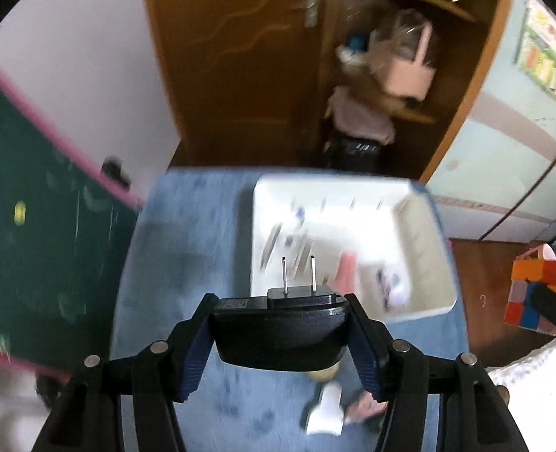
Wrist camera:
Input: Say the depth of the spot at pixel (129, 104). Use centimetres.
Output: Approximately 83.8cm.
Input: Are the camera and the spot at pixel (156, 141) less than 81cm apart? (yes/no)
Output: No.
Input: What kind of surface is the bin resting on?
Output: It is resting on a blue-grey tabletop.
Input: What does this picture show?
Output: A gripper holds a black plug-like object with two metal prongs above a table with a white bin and several small items.
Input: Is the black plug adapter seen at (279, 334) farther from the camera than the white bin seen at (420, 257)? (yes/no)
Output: No.
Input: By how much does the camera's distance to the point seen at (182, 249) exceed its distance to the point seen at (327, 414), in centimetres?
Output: About 15.5cm.
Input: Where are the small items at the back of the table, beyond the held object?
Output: They are inside the white bin.
